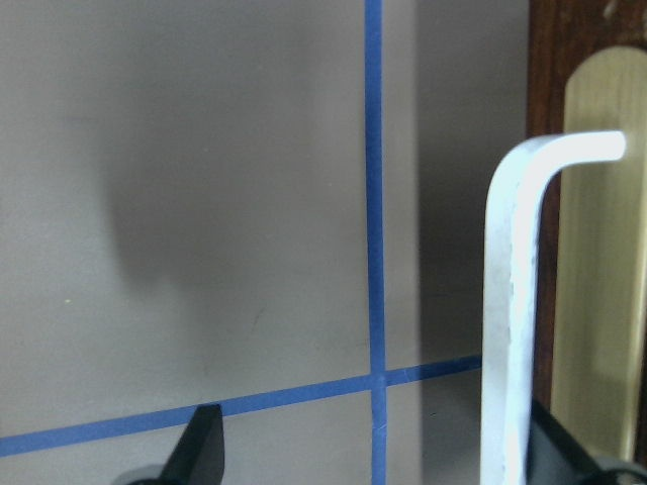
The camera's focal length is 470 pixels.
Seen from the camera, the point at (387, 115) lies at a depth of 26.4 cm.
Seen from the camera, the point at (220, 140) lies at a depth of 24.0 cm.
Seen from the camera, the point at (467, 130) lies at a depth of 28.2 cm.
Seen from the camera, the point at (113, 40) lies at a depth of 21.6 cm.
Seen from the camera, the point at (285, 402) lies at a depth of 28.2 cm.
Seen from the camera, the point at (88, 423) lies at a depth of 24.9 cm.
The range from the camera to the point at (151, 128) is 22.9 cm.
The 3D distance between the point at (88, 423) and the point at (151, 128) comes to 15.8 cm.
